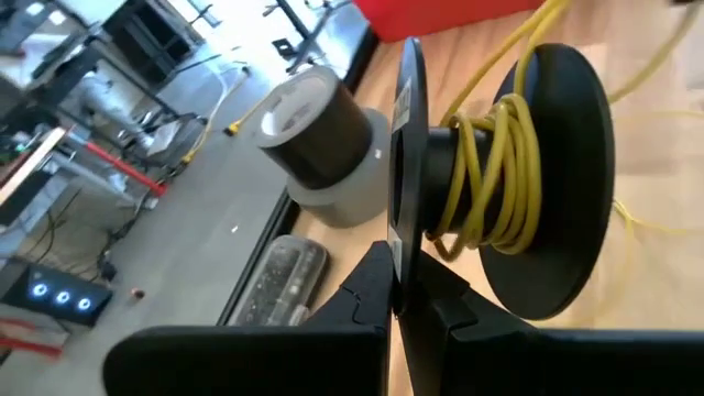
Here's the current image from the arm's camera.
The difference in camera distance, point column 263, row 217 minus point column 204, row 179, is -65.4 cm.
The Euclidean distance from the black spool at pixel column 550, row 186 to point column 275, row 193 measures 196.7 cm.
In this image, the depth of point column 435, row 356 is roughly 6.6 cm.
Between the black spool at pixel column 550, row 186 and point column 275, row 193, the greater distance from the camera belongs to point column 275, row 193.
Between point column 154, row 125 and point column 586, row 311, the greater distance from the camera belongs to point column 154, row 125.
